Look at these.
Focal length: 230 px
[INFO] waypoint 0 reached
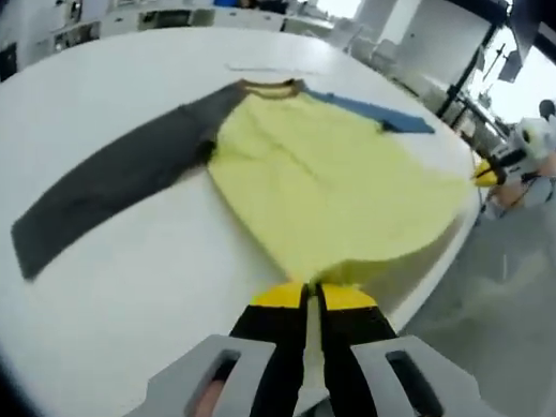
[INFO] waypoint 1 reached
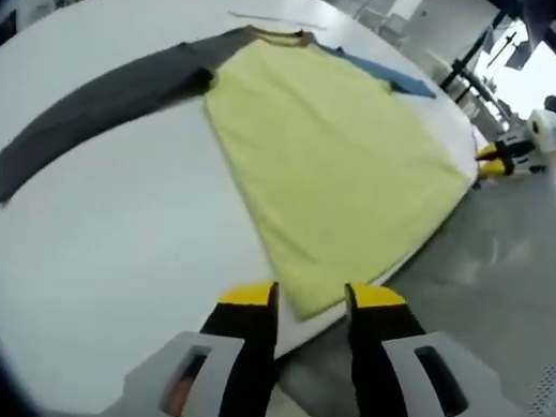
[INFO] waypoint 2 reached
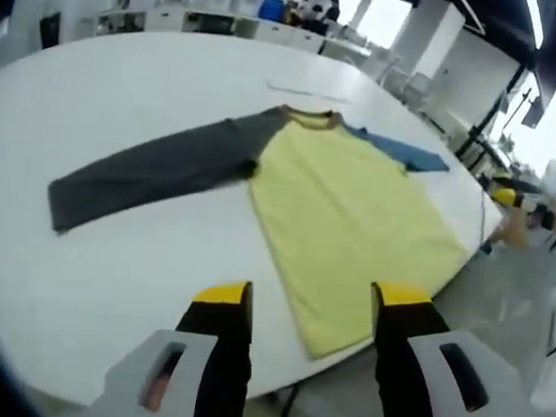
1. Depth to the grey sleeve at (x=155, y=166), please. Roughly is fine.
About 269 millimeters from the camera.
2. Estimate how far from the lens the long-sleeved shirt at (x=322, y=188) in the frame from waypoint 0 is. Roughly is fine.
About 268 millimeters.
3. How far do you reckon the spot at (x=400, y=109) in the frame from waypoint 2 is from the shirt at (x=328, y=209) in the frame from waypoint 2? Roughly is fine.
825 millimeters or so.
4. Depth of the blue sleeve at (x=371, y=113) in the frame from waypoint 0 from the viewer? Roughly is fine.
Looks like 472 millimeters.
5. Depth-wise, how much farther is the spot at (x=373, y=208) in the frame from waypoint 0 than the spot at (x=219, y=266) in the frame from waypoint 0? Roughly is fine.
69 millimeters, approximately.
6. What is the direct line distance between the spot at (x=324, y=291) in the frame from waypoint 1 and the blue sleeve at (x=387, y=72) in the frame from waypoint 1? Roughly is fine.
roughly 541 millimeters
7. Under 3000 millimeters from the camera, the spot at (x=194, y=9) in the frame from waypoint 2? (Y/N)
Y
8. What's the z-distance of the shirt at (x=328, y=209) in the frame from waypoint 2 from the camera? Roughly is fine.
Looks like 311 millimeters.
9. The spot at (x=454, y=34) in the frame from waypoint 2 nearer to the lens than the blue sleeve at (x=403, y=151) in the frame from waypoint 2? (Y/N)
N
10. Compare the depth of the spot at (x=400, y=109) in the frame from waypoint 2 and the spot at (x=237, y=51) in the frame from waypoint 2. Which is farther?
It's the spot at (x=400, y=109) in the frame from waypoint 2.
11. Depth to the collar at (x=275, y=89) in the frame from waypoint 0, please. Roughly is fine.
That's 416 millimeters.
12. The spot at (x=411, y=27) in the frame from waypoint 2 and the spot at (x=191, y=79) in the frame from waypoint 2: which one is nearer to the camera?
The spot at (x=191, y=79) in the frame from waypoint 2, by the look of it.
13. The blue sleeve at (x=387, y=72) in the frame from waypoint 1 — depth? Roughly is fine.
442 millimeters or so.
